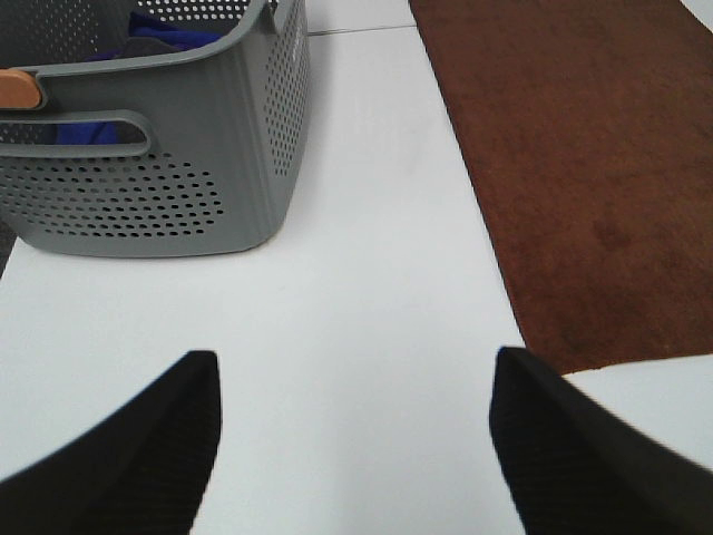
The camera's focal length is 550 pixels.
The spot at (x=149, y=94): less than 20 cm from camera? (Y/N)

N

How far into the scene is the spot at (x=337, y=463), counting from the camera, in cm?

35.4 cm

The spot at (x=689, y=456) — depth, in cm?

34.6 cm

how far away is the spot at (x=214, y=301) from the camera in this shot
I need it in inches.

17.3 in

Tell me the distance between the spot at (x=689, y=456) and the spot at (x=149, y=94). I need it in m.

0.400 m

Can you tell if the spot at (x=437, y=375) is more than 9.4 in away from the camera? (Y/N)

Y

